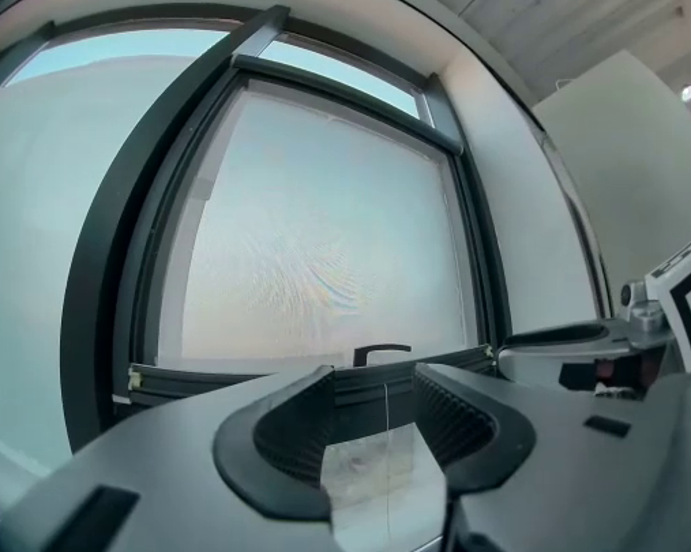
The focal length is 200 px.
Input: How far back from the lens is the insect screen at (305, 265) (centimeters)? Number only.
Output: 43.8
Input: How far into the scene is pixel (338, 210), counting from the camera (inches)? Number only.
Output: 19.7
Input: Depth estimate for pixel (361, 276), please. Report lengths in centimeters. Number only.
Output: 48.0
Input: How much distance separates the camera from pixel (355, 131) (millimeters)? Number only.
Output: 596
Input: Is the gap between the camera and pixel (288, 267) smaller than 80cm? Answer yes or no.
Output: Yes.
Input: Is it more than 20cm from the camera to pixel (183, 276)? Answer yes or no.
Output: Yes.
